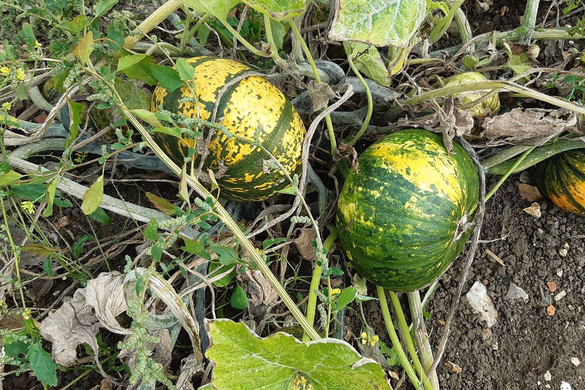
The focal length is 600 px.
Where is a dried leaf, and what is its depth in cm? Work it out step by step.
Position in the image: (527, 126)
Endpoints: (482, 132), (576, 119)
Apparent size = √((576 − 482)² + (132 − 119)²) = 95 px
Real size ≈ 13.8 cm
Depth = focal length × real size / apparent size = 600 × 13.8 / 95 = 87.2 cm
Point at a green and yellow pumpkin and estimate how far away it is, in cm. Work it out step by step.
Position in the image: (406, 209)
Endpoints: (377, 283), (437, 135)
Apparent size = √((437 − 377)² + (283 − 135)²) = 160 px
Real size ≈ 22.4 cm
Depth = focal length × real size / apparent size = 600 × 22.4 / 160 = 84.0 cm
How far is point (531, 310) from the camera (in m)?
1.052
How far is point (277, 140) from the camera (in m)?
0.830
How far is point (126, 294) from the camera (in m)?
0.753
